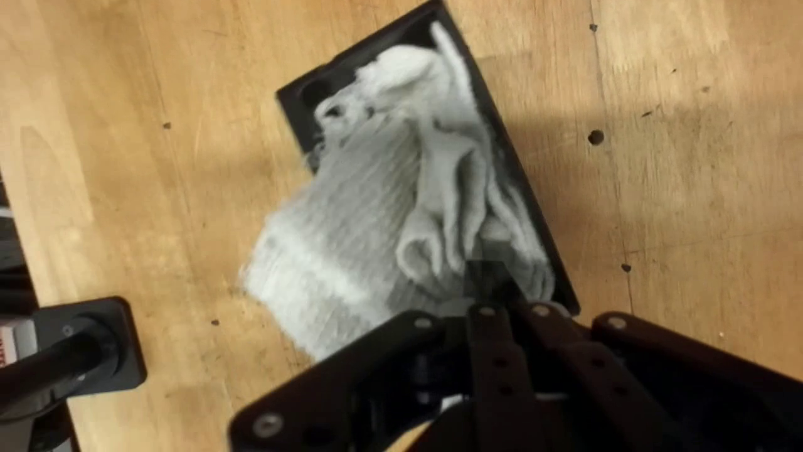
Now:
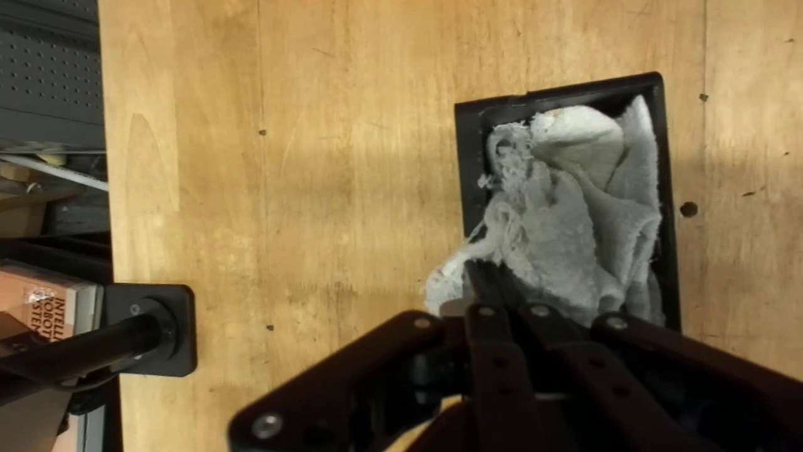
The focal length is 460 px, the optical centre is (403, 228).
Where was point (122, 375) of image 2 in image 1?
[69, 400]
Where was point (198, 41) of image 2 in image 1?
[77, 37]
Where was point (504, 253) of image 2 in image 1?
moved
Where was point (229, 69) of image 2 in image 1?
[118, 64]
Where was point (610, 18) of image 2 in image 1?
out of view
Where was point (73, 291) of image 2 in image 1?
[8, 329]
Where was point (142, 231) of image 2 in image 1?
[59, 250]
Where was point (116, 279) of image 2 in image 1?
[42, 303]
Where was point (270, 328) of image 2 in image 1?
[215, 323]
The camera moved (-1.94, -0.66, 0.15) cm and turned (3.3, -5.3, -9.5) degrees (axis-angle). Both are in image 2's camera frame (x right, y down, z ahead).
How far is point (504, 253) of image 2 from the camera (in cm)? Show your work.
Match in image 1: it moved, so can't triangulate
Depth by eye ~ 16.0 cm
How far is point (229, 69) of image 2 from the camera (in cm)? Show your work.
Match in image 1: (118, 64)
Lens distortion: small
Corrected for the turn = (118, 64) rotated by (-3.3, 5.3, 9.5) degrees = (205, 62)
Shift in x = 205 - 229 = -24 px
Pixels from centre = 205 - 403 = -198 px
Depth = (focal length * move right - pixels from centre * move ahead) / shift = (460 * (-1.94) - (-198) * 0.15) / (-24) = (-892.4 - (-29.7)) / (-24) = -862.7 / (-24) = 35.9 cm
